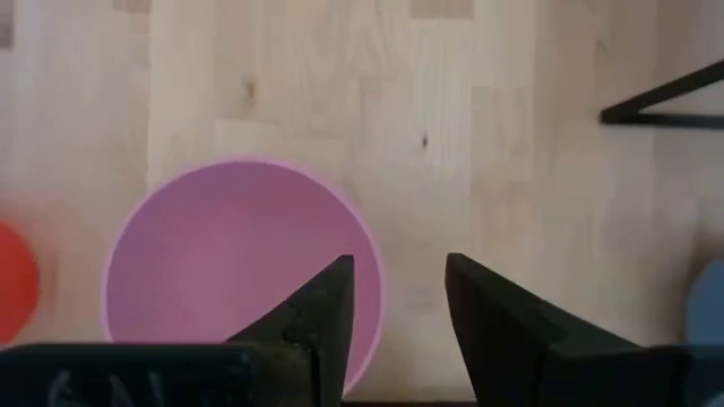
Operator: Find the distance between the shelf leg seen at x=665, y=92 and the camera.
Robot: 24.2 centimeters
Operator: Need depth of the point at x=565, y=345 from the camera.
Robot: 5.7 centimeters
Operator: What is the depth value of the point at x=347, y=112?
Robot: 26.6 centimeters
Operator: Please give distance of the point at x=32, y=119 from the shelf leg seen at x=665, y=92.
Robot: 43.5 centimeters
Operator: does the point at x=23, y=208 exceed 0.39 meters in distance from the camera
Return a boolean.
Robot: false
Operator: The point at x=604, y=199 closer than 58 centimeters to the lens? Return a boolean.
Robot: true
